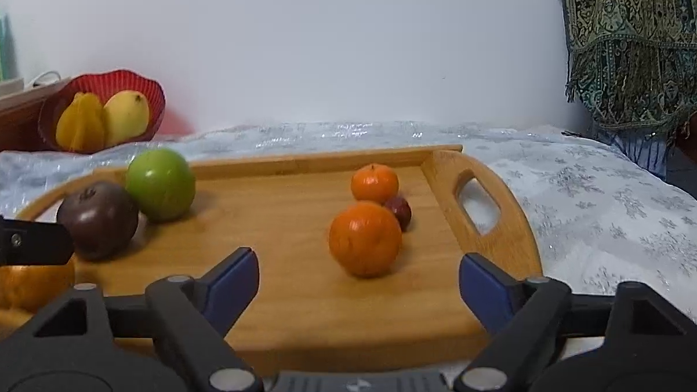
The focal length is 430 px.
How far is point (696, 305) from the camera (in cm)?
19.6
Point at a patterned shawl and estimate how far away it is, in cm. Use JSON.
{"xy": [672, 3], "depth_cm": 57.9}
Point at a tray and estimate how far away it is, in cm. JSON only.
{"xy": [312, 317], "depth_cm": 21.5}
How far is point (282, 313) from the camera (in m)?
0.22
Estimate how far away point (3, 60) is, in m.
0.65
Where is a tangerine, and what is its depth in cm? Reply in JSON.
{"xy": [366, 231], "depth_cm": 23.5}
